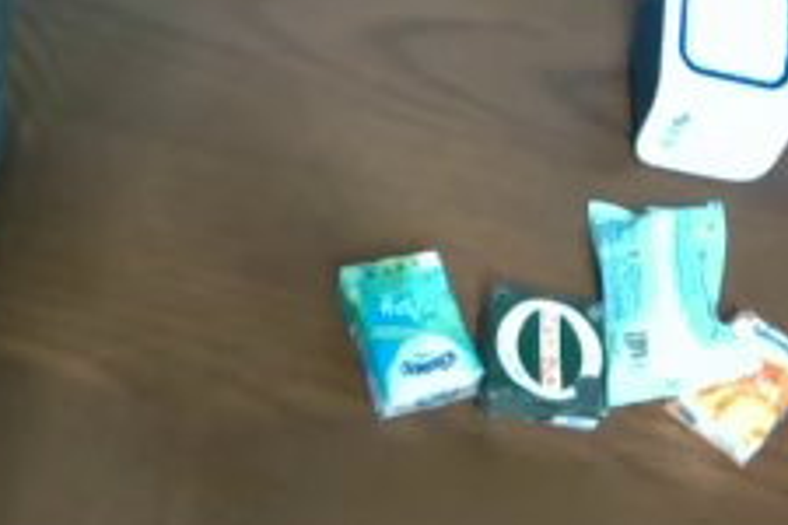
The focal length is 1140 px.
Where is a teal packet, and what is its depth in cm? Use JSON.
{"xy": [397, 302], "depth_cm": 55.7}
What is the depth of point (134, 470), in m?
0.51
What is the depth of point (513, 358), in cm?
56.6
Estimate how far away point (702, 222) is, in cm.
61.8
